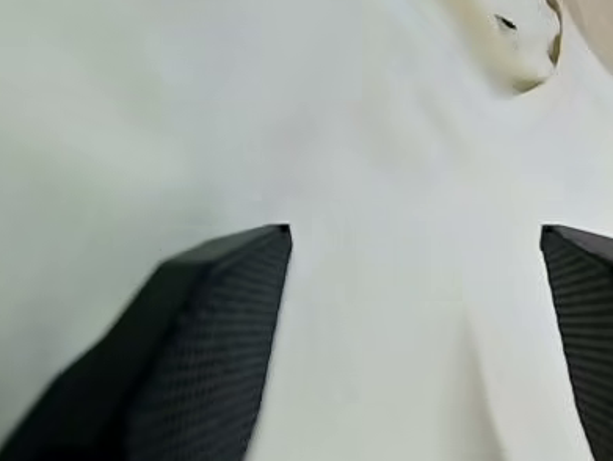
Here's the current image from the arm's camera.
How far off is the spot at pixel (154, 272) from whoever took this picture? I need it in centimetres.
7.3 centimetres

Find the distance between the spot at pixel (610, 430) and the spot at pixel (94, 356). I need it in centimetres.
7.2 centimetres

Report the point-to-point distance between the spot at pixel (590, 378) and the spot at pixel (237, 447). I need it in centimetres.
5.8 centimetres

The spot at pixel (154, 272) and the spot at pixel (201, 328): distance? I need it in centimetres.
1.2 centimetres

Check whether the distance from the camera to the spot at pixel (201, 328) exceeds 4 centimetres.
yes

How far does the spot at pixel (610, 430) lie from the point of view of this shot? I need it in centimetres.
6.7 centimetres

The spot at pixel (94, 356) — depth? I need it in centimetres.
6.3 centimetres

